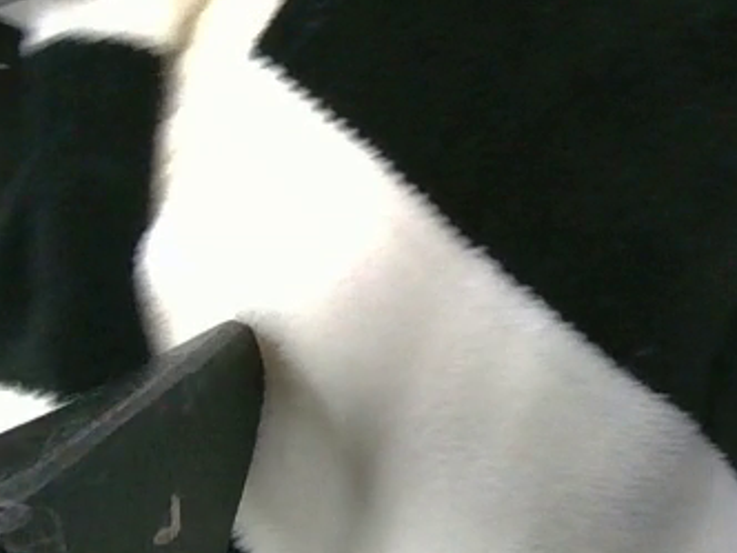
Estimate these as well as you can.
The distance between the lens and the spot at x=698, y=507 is 15 cm.
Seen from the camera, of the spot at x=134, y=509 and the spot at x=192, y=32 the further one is the spot at x=192, y=32.
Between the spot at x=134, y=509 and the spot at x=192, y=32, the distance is 9 cm.
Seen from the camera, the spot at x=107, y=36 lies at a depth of 17 cm.
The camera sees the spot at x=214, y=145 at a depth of 16 cm.
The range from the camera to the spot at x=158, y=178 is 17 cm.
